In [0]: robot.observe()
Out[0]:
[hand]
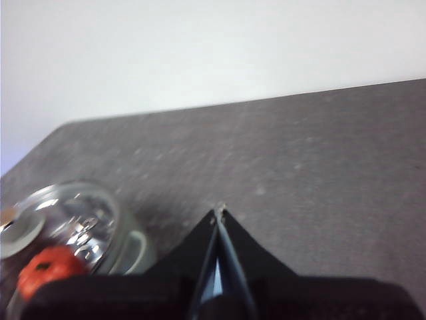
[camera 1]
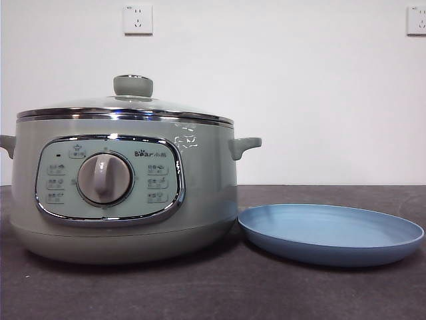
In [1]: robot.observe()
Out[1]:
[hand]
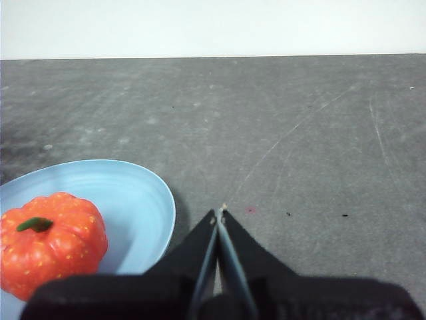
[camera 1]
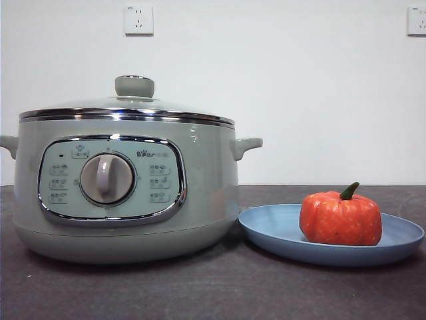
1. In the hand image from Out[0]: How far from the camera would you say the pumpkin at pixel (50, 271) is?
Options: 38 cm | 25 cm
38 cm
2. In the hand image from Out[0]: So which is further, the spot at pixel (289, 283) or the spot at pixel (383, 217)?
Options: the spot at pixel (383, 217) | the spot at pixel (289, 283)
the spot at pixel (383, 217)
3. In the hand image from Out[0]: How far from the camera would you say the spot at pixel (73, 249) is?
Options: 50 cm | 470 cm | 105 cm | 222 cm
50 cm
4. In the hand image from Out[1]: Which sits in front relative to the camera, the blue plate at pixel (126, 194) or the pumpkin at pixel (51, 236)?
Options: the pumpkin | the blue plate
the pumpkin
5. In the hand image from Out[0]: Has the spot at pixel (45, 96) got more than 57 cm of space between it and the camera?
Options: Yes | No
Yes
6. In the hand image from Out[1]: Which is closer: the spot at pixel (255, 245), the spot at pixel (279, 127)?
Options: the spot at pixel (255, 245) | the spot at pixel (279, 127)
the spot at pixel (255, 245)
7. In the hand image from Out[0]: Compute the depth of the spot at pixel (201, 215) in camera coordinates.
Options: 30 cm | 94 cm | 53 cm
53 cm
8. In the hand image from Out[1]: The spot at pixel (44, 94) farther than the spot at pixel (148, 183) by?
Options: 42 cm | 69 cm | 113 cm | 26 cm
26 cm
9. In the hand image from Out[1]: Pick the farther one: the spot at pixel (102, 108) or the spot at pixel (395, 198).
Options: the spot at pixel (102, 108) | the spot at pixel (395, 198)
the spot at pixel (102, 108)
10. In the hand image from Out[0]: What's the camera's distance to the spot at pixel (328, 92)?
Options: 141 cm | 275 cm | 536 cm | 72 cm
72 cm
